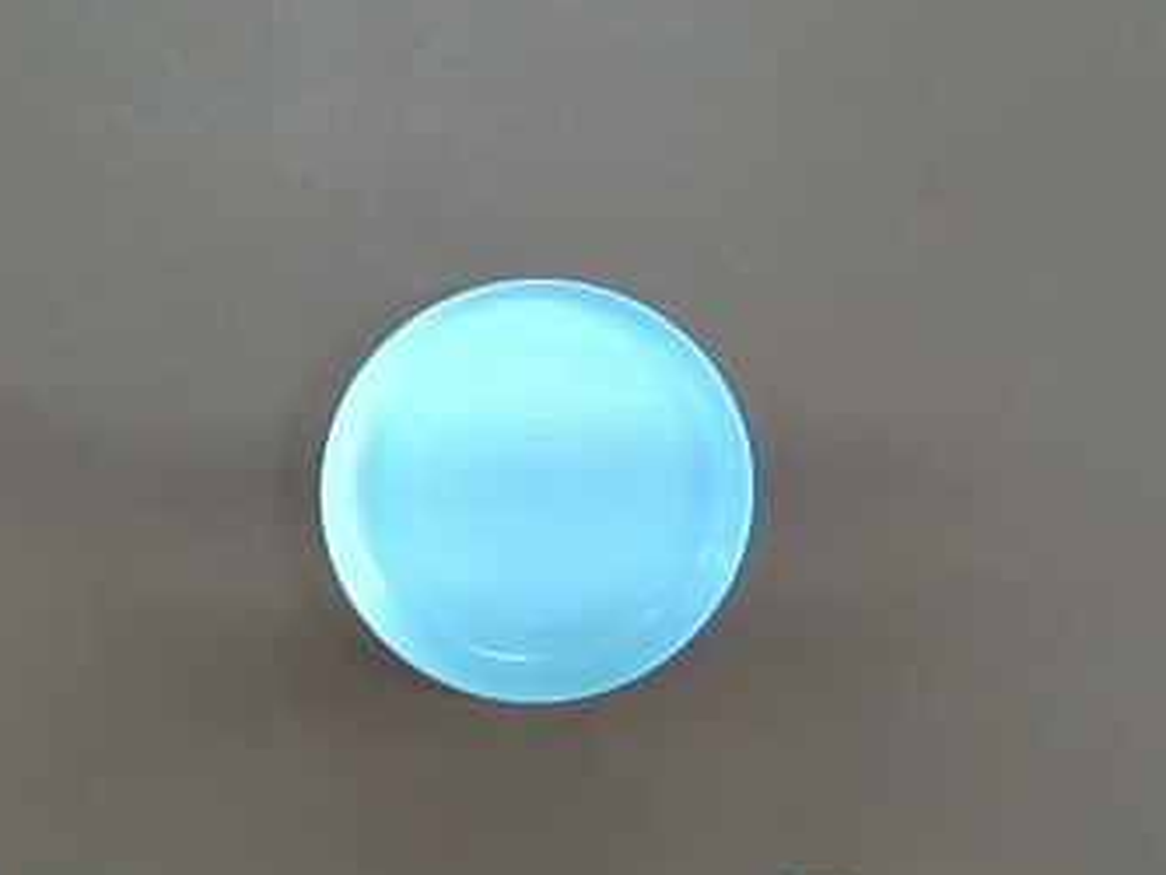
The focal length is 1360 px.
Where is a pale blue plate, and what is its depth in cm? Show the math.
Location: (533, 467)
Opposite edges: (323, 491), (751, 491)
Size in the image = 751 - 323 = 428 px
Real size: about 18.1 cm
Depth = focal length * real size / size in the image = 1360 * 18.1 / 428 = 57.5 cm
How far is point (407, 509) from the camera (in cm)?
58.7
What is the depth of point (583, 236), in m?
0.577
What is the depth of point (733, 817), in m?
0.616
